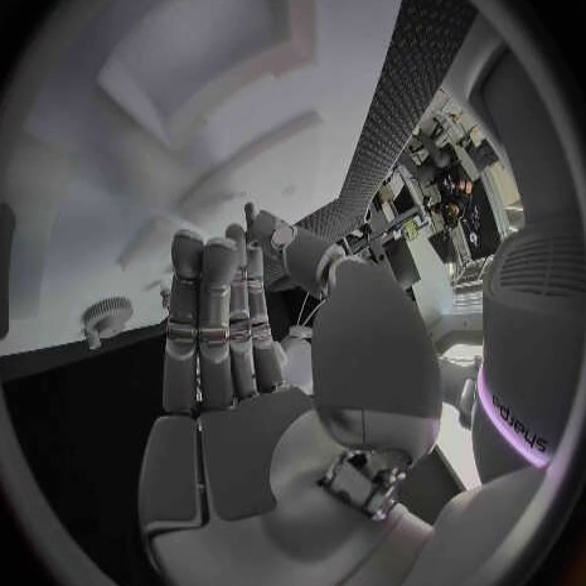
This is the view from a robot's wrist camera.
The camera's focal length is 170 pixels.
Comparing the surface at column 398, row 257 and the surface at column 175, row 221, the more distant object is the surface at column 398, row 257.
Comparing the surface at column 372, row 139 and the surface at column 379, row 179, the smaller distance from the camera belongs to the surface at column 372, row 139.
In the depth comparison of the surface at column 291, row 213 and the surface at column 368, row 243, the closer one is the surface at column 291, row 213.
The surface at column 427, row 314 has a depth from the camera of 250.7 cm.
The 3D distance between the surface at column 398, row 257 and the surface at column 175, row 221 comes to 135.5 cm.
